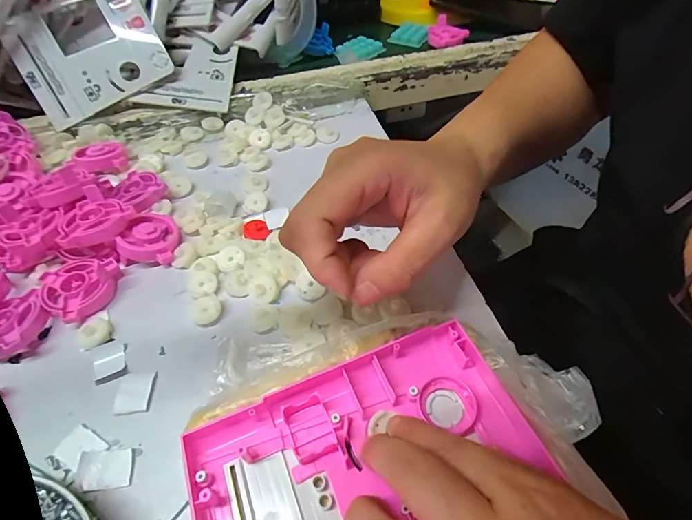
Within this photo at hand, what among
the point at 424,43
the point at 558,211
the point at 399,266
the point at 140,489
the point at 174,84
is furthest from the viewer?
the point at 558,211

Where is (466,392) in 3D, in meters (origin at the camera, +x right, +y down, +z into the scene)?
(0.067, 0.073, 0.219)

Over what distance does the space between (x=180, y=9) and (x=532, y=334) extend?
0.530 m

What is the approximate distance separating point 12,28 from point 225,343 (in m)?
0.412

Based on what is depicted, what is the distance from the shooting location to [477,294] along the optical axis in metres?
0.294

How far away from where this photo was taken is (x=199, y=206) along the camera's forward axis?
362mm

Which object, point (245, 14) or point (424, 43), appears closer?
point (245, 14)

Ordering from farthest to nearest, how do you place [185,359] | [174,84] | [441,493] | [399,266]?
[174,84]
[185,359]
[399,266]
[441,493]

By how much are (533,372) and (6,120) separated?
529 millimetres

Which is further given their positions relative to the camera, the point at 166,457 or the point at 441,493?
the point at 166,457

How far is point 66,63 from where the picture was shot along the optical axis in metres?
0.409

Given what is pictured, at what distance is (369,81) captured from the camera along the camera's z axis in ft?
1.579

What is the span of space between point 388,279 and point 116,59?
43.1 cm

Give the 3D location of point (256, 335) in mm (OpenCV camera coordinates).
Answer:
(-63, 53, 281)

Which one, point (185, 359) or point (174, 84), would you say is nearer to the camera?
point (185, 359)

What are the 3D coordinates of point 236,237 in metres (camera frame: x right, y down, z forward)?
(-0.093, -0.019, 0.336)

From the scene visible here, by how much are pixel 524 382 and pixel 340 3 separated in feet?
2.000

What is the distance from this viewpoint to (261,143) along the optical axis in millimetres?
419

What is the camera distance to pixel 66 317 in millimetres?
285

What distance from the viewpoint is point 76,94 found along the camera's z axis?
42.1cm

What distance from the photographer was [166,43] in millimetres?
486

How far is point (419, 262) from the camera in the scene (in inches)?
7.35

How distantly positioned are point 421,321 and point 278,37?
42.8 cm
